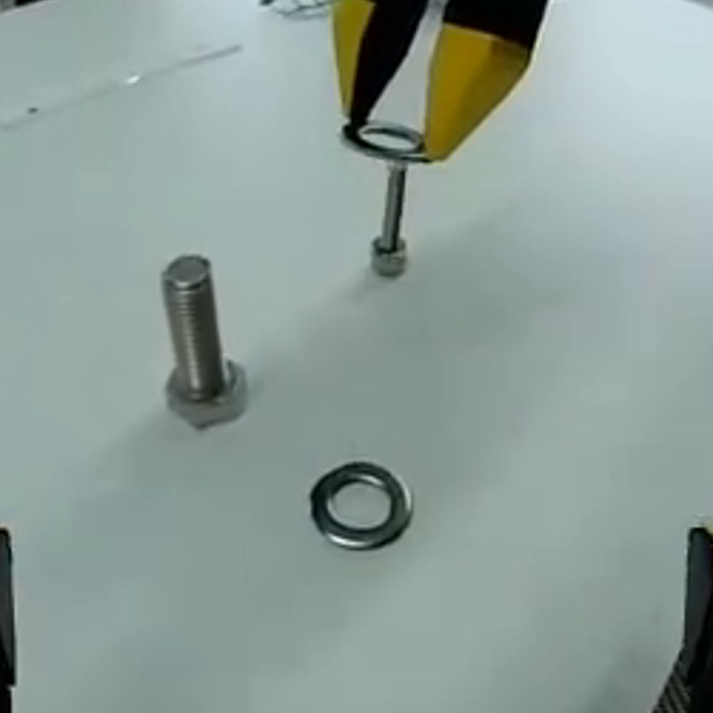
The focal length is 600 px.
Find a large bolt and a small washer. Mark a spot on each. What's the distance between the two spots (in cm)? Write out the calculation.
Large bolt: at (206, 389), depth ≈ 23.0 cm
Small washer: at (360, 474), depth ≈ 21.7 cm
Offset across the image ≈ 6.7 cm
Depth offset = 23.0 - 21.7 = 1.3 cm
Total distance = √(offset across the image² + depth offset²) = √(6.7² + 1.3²) = 6.8 cm
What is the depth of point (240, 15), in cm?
79.1
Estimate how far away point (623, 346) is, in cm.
28.1
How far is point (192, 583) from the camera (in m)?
0.178
